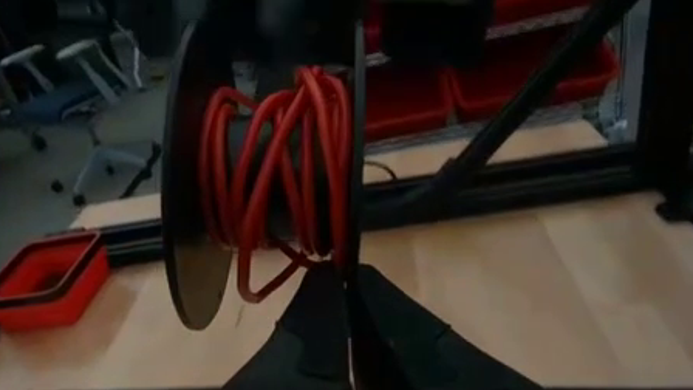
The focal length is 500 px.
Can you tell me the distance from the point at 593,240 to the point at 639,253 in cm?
3.8

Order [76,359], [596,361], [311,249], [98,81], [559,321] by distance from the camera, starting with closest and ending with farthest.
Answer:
1. [311,249]
2. [596,361]
3. [559,321]
4. [76,359]
5. [98,81]

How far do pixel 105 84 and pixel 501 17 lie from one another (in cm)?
207.6

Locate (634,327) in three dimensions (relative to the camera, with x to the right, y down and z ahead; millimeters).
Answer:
(214, 99, 386)

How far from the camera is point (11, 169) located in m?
3.444

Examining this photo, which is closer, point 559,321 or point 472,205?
point 559,321

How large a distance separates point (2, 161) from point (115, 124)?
933 mm

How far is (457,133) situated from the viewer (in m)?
1.880

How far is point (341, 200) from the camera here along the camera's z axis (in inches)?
4.00

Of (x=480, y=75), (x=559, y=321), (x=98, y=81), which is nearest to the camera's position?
(x=559, y=321)

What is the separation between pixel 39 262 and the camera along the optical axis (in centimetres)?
58.1

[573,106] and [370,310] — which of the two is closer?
[370,310]

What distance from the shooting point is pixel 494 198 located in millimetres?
541

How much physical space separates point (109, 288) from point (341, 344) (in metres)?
0.570

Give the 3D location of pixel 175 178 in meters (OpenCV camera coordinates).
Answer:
(-0.036, -0.003, 0.102)

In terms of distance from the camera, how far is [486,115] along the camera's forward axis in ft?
6.171

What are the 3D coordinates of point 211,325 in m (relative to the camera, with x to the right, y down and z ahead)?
(-0.132, 0.127, 0.474)

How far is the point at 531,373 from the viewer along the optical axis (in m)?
0.367

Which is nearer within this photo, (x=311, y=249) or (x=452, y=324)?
(x=311, y=249)

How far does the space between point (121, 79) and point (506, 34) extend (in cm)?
211.2

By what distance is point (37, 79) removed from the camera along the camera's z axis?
285.6 centimetres

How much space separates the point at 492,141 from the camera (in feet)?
1.653

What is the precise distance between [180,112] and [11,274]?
22.99 inches
